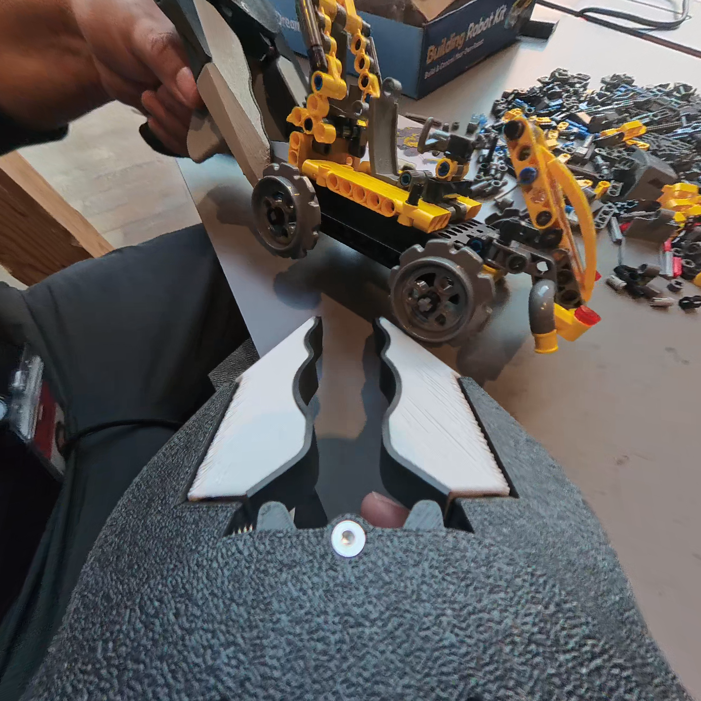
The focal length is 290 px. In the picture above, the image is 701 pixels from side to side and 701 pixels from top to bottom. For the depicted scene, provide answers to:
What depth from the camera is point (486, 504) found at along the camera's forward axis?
6.1 cm

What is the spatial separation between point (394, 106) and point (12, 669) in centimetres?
37.6

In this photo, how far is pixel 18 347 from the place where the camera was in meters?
0.257

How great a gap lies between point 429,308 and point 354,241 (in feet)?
0.195

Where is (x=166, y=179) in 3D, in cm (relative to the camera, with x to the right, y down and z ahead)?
(-92.9, -86.1, 148.3)

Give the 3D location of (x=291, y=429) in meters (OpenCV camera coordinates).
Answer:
(-0.016, 0.021, 0.078)

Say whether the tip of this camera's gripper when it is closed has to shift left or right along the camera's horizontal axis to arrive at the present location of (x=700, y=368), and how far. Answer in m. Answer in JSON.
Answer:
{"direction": "right", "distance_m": 0.191}

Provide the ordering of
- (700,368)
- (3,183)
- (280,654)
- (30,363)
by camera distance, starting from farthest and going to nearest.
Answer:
(3,183)
(30,363)
(700,368)
(280,654)

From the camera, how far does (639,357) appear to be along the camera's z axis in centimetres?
16.5

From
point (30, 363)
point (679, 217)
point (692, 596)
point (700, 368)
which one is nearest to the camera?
point (692, 596)

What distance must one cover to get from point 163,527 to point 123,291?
1.168 feet

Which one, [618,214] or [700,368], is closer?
[700,368]

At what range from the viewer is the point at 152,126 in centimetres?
21.2

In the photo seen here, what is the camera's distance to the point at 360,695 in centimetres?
3.6

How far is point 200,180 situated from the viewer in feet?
0.881

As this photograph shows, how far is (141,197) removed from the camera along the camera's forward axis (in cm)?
141.8

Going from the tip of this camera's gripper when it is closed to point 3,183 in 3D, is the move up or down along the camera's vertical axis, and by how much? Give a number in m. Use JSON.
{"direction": "up", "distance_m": 0.349}

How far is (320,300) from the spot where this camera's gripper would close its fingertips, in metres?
0.051

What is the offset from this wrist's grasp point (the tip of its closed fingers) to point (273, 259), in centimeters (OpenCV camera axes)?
(-5.6, -5.3, 6.4)

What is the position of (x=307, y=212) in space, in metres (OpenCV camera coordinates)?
(-0.018, -0.059, 0.126)

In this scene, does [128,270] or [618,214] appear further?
[128,270]

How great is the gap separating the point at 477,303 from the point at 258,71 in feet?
0.759

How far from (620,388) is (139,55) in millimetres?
333

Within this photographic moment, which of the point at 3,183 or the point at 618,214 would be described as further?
the point at 3,183

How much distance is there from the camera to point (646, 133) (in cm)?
26.2

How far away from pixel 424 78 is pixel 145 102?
0.886ft

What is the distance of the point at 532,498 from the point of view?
0.062 metres
